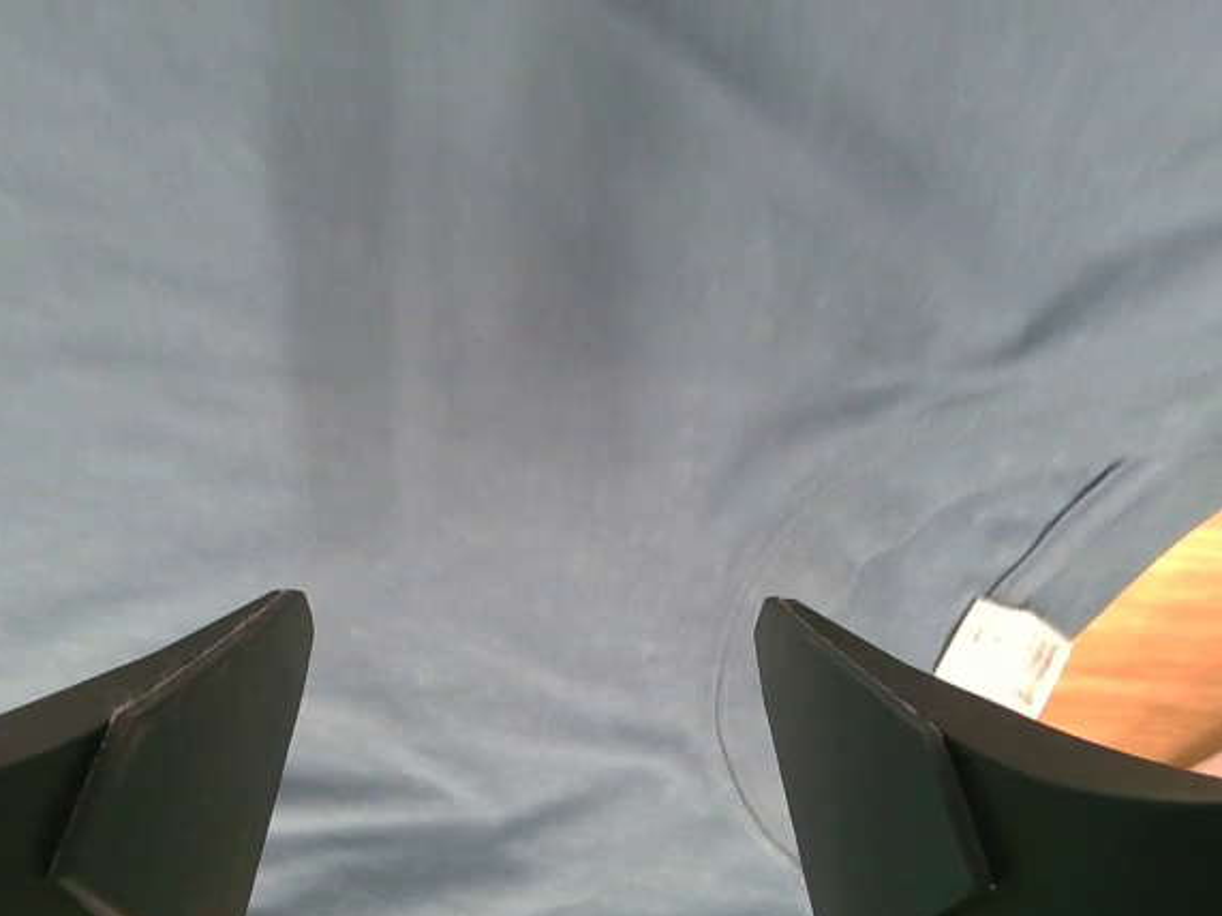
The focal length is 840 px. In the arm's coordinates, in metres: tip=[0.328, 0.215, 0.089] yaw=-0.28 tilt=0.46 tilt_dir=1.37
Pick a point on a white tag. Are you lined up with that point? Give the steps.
White tag: at (1006, 658)
Where the gripper would land: (544, 460)
Gap right in the image ≈ 0.136 m
Gap up in the image ≈ -0.061 m
Image right, in the arm's axes = (cos(yaw), sin(yaw)) = (cos(-0.28), sin(-0.28)) = (0.961, -0.276)
Image up, in the arm's axes = (-sin(yaw), cos(yaw)) = (0.276, 0.961)
Move = gap right × image right + gap up × image up = 0.136 × (0.961, -0.276) + (-0.061) × (0.276, 0.961) = (0.114, -0.096) m
Goal = tip + move = (0.328, 0.215) + (0.114, -0.096) = (0.442, 0.119) m
Length of the move = √(0.114² + (-0.096)²) = 0.149 m
Lined up (within 0.02 m)? 0.149 ≥ 0.02, so no
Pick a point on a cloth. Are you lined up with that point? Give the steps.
Cloth: at (546, 332)
Where the gripper would land: (544, 460)
Gap right in the image ≈ 0.001 m
Gap up in the image ≈ 0.034 m
Image right, in the arm's axes = (cos(yaw), sin(yaw)) = (cos(-0.28), sin(-0.28)) = (0.961, -0.276)
Image up, in the arm's axes = (-sin(yaw), cos(yaw)) = (0.276, 0.961)
Move = gap right × image right + gap up × image up = 0.001 × (0.961, -0.276) + 0.034 × (0.276, 0.961) = (0.010, 0.032) m
Goal = tip + move = (0.328, 0.215) + (0.010, 0.032) = (0.338, 0.247) m
Length of the move = √(0.010² + 0.032²) = 0.034 m
Lined up (within 0.02 m)? 0.034 ≥ 0.02, so no
